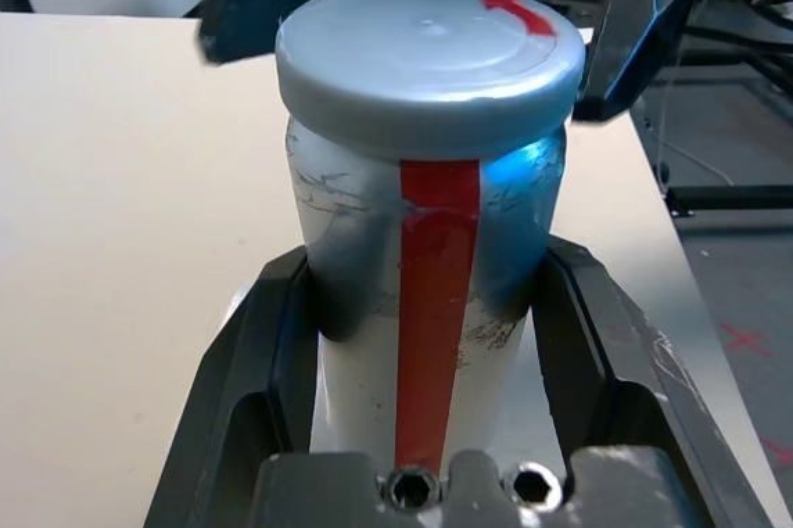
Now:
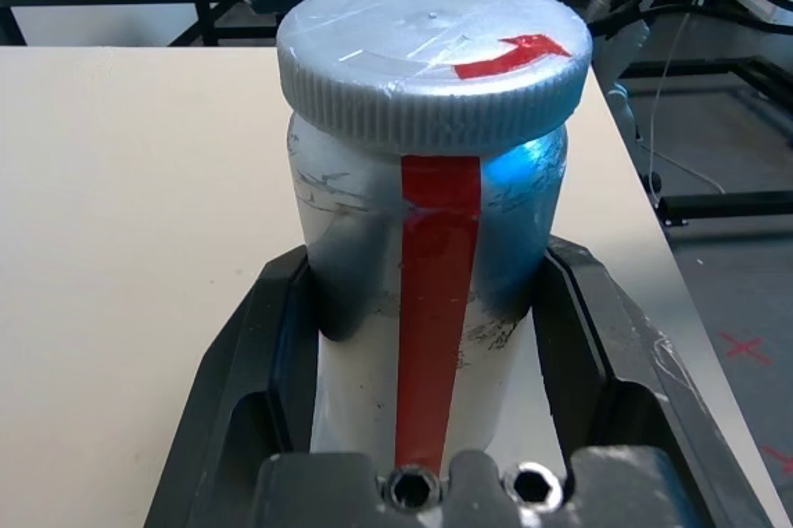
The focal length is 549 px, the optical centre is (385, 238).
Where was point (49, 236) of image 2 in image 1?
[58, 208]
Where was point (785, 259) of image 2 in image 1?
[791, 254]
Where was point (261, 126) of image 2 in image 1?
[271, 104]
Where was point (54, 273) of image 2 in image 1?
[63, 245]
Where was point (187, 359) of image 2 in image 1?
[195, 334]
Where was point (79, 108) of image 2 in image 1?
[89, 80]
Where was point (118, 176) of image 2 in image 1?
[127, 150]
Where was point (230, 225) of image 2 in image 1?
[239, 202]
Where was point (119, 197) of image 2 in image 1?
[129, 171]
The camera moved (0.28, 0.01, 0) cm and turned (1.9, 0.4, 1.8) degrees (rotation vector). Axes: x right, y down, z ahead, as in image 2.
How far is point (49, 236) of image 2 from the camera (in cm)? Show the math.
Same point in image 1: (58, 208)
Lens distortion: small
With the camera's turn undone = (58, 208) rotated by (-1.9, -0.4, -1.8) degrees = (53, 237)
Parallax in x = 53 - 49 = 4 px, too small to triangulate
Depth ~ 35.7 cm
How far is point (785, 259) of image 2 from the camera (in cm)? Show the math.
Same point in image 1: (791, 254)
Lens distortion: small
With the camera's turn undone = (791, 254) rotated by (-1.9, -0.4, -1.8) degrees = (786, 259)
Parallax in x = 786 - 785 = 1 px, too small to triangulate
Depth ~ 137.7 cm
